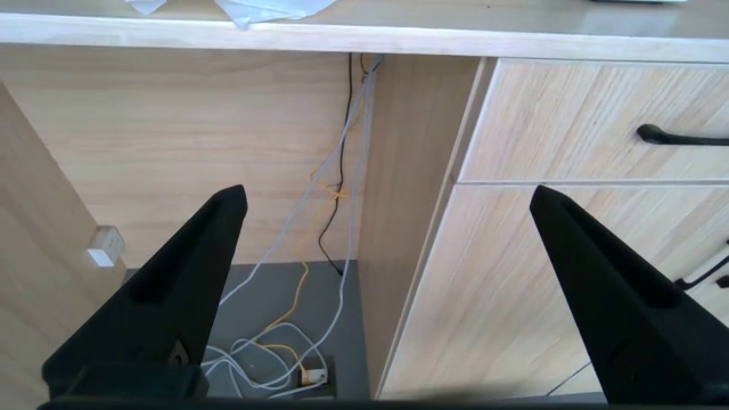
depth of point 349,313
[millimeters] 1123 millimeters
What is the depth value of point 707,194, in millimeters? 465 millimeters
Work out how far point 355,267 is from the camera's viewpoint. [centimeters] 121 centimeters
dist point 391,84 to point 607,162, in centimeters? 33 centimeters
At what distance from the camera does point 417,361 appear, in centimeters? 69 centimeters
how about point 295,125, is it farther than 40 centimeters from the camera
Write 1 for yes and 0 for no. 1
